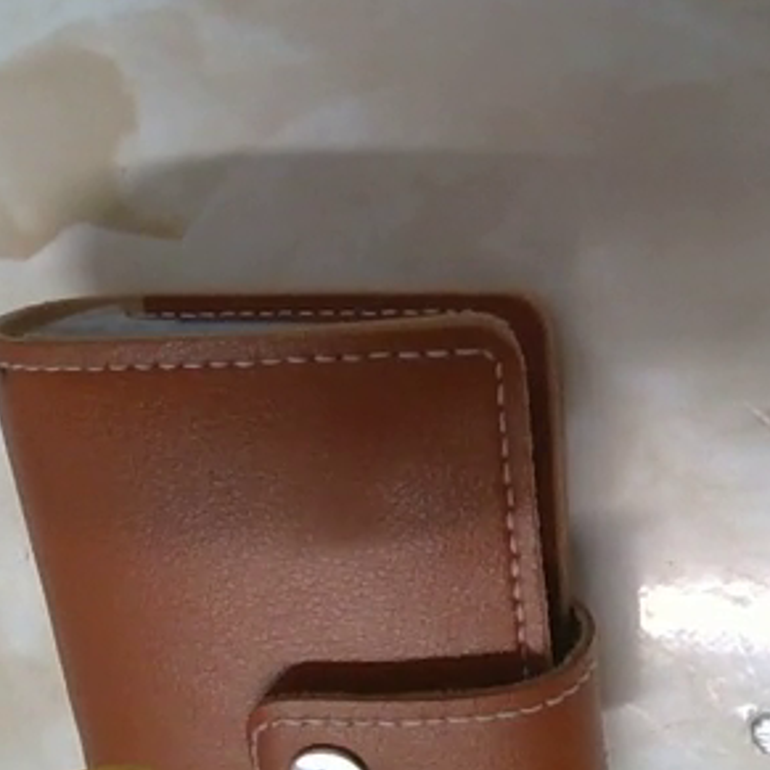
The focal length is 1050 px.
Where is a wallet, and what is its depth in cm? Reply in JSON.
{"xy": [295, 514], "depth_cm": 11.8}
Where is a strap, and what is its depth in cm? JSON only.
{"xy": [488, 760], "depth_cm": 12.1}
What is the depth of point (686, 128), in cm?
11.7
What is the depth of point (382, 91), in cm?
12.6
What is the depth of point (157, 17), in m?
0.131
